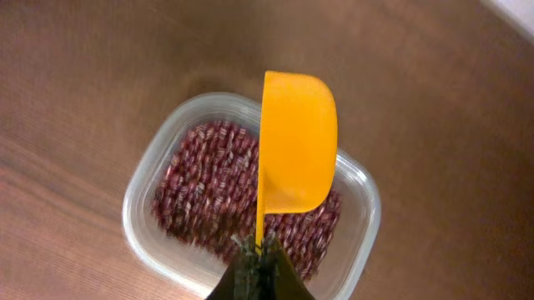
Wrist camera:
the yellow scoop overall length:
56 mm
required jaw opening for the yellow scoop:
29 mm
